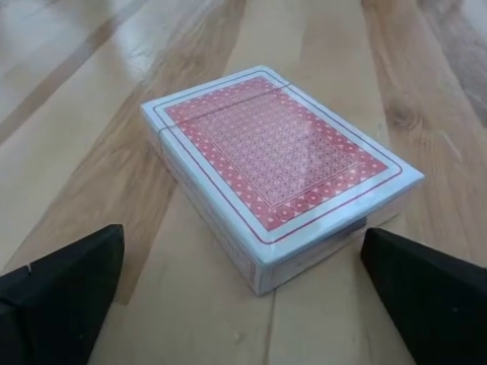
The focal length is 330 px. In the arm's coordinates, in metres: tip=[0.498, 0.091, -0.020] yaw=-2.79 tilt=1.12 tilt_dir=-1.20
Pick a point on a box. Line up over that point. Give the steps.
Box: pixel (290, 181)
Spot straight below the gripper: (247, 239)
Offset right in the picture ≈ 0.010 m
Offset up in the picture ≈ 0.002 m
Picture right, in the arm's axes = (cos(yaw), sin(yaw)) = (cos(-2.79), sin(-2.79)) = (-0.939, -0.344)
Picture up, in the arm's axes = (-sin(yaw), cos(yaw)) = (0.344, -0.939)
Move = offset right × picture right + offset up × picture up = 0.010 × (-0.939, -0.344) + 0.002 × (0.344, -0.939) = (-0.009, -0.005) m
New position = tip + move = (0.498, 0.091) + (-0.009, -0.005) = (0.489, 0.086) m
Length of the move = √((-0.009)² + (-0.005)²) = 0.010 m
Lined up already (within 0.02 m)? 0.010 < 0.02, so yes
